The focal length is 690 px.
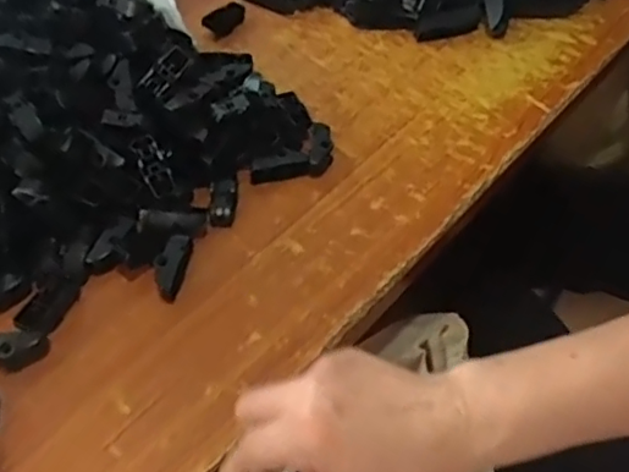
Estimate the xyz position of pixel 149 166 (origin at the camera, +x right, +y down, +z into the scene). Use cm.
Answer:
(-11.8, -5.0, 50.1)

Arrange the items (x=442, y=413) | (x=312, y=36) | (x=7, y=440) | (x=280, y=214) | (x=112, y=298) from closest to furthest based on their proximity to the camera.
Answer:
(x=442, y=413)
(x=7, y=440)
(x=112, y=298)
(x=280, y=214)
(x=312, y=36)

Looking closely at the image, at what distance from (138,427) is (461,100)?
37.9cm

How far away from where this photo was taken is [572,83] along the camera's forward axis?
24.22 inches

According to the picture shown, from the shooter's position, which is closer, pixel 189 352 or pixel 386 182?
pixel 189 352

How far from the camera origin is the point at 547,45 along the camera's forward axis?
64.7 centimetres

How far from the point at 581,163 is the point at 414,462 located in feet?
2.015

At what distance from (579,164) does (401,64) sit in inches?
13.39

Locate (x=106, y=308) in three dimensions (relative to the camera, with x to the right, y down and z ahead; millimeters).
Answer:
(-139, 48, 469)

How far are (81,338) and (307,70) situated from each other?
0.307 m

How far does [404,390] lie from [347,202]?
194 mm

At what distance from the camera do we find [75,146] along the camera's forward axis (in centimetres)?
49.0

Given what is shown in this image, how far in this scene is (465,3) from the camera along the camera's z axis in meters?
0.648

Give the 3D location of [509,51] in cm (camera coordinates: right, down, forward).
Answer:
(18.3, -17.2, 64.1)

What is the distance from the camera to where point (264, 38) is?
64.5 centimetres

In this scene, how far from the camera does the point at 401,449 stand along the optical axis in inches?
13.55

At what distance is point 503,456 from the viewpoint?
345mm

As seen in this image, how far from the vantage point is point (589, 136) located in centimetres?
81.4

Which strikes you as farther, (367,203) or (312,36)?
(312,36)

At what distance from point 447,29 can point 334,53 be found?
111 millimetres

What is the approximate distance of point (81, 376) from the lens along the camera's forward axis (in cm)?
43.8

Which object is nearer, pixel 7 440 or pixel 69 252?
pixel 7 440

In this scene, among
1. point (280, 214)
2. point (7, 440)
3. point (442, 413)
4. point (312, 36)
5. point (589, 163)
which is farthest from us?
point (589, 163)
